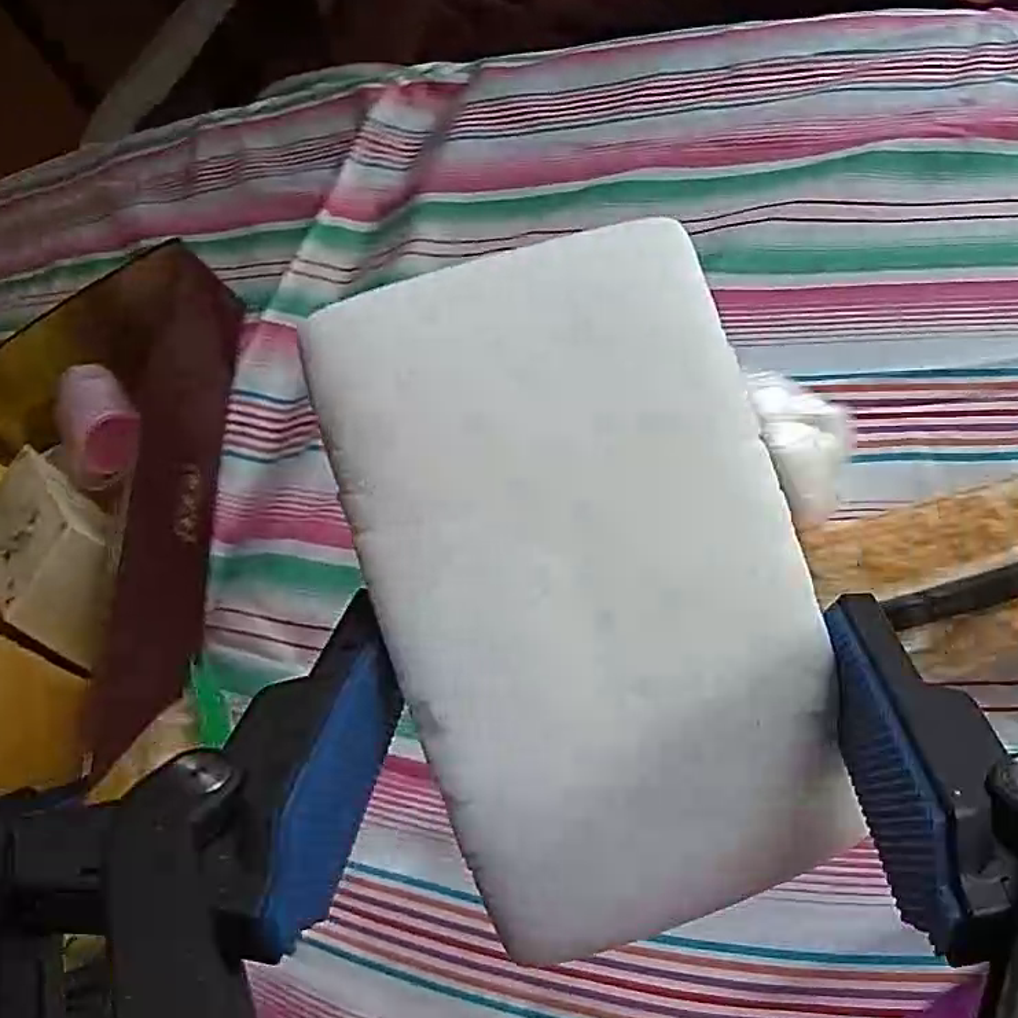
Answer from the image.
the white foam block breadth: 61 mm
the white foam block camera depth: 119 mm
